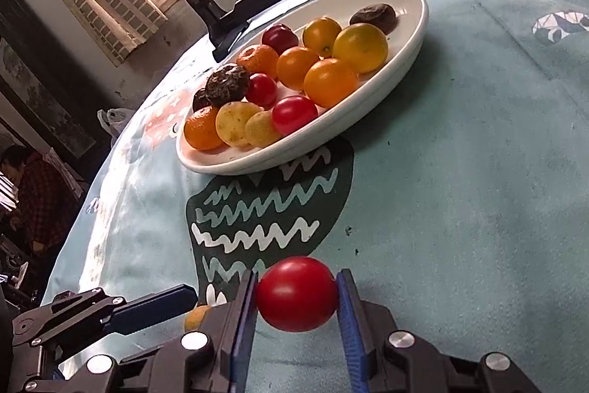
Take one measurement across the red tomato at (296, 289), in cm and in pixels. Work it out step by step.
Real span ≈ 2.8 cm
Endpoints: (293, 256), (300, 332)
Apparent span = sqrt((300 - 293)^2 + (332 - 256)^2) = 76 px
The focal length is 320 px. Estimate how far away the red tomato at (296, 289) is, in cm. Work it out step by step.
Distance from the camera = focal length * real span / apparent span = 320 * 2.8 / 76 = 11.8 cm
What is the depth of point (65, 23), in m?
1.126
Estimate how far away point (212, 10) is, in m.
0.510
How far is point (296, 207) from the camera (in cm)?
20.0
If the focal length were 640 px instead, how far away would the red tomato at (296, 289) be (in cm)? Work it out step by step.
Distance from the camera = focal length * real span / apparent span = 640 * 2.8 / 76 = 23.6 cm
